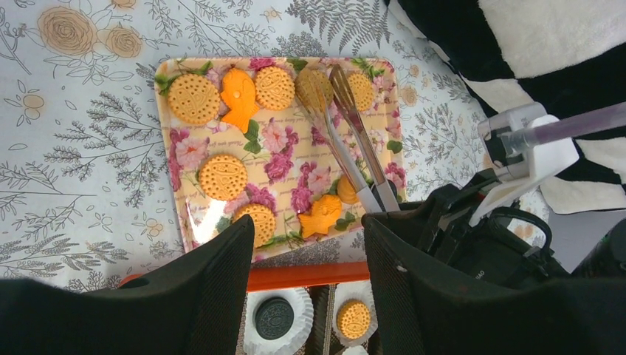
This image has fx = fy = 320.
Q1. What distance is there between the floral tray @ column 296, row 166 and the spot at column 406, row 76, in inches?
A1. 9

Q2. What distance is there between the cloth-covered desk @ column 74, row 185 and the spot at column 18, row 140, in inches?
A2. 2

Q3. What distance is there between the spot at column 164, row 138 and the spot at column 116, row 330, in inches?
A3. 11

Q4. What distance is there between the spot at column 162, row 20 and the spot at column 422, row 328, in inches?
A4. 13

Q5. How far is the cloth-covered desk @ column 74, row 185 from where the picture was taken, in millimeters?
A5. 275

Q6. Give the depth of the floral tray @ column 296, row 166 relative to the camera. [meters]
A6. 0.37

